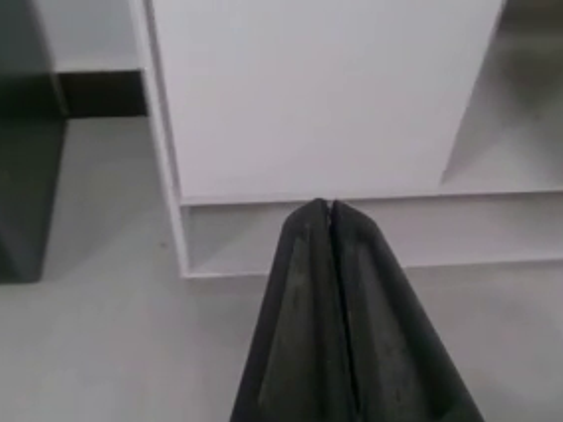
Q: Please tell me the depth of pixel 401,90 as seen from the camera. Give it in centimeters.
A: Looks like 50.5 cm.
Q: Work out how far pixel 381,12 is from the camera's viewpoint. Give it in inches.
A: Depth: 17.5 in.
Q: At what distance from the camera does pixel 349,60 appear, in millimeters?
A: 475 mm, roughly.
